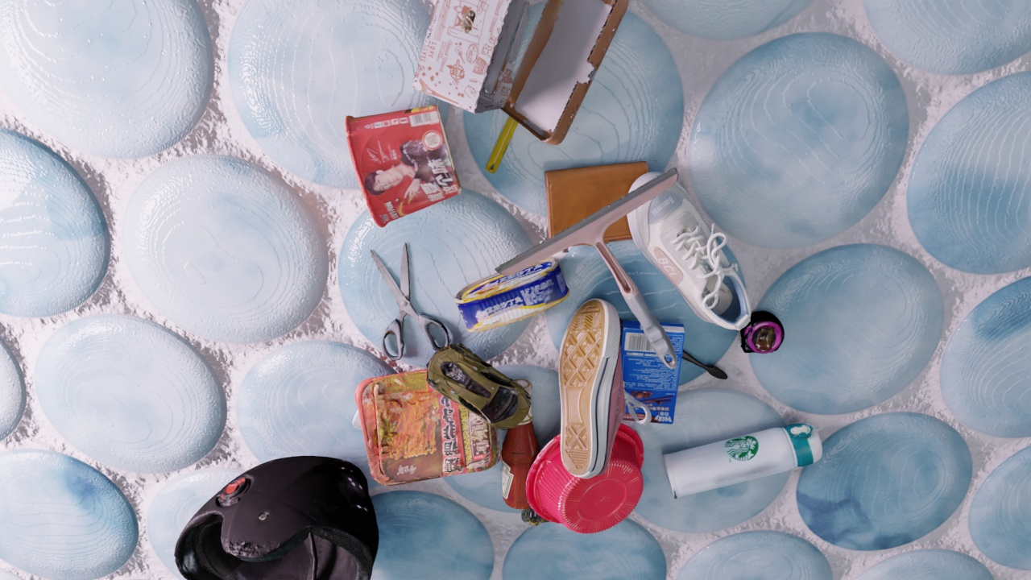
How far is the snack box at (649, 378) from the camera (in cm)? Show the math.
Edges: (662, 324), (654, 422)
Real size across the view: about 14.0 cm
Size in pixels = sqrt((662 - 654)^2 + (422 - 324)^2) = 98 px
Focal length: about 740 px
Depth = focal length * real size / size in pixels = 740 * 14.0 / 98 = 105.7 cm
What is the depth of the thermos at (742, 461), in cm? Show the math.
Edges: (668, 478), (821, 441)
Real size across the view: about 23.3 cm
Size in pixels = sqrt((821 - 668)^2 + (478 - 441)^2) = 157 px
Depth = focal length * real size / size in pixels = 740 * 23.3 / 157 = 109.8 cm
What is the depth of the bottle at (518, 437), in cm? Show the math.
Edges: (529, 381), (510, 507)
Real size across the view: about 18.7 cm
Size in pixels = sqrt((529 - 510)^2 + (507 - 381)^2) = 127 px
Depth = focal length * real size / size in pixels = 740 * 18.7 / 127 = 109.0 cm
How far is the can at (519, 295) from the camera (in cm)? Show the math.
Edges: (459, 310), (565, 280)
Real size across the view: about 14.7 cm
Size in pixels = sqrt((565 - 459)^2 + (310 - 280)^2) = 110 px
Depth = focal length * real size / size in pixels = 740 * 14.7 / 110 = 98.9 cm
